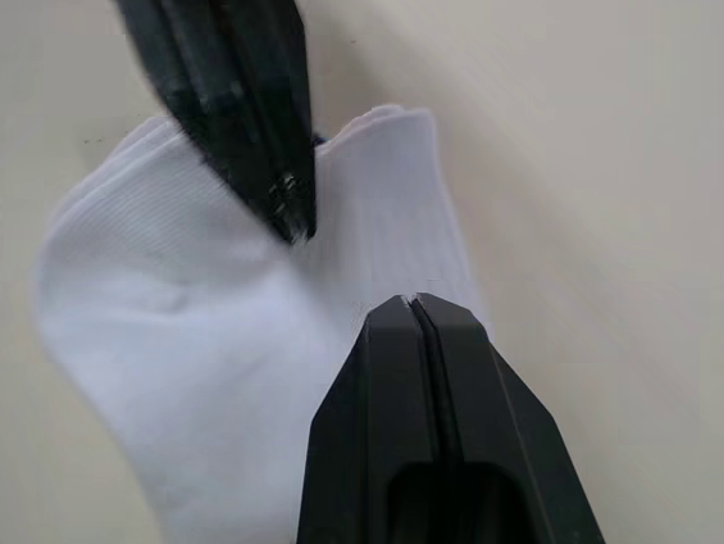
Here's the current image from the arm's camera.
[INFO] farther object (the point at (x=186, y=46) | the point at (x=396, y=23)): the point at (x=396, y=23)
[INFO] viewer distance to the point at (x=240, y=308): 12cm
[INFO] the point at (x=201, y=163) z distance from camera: 12cm
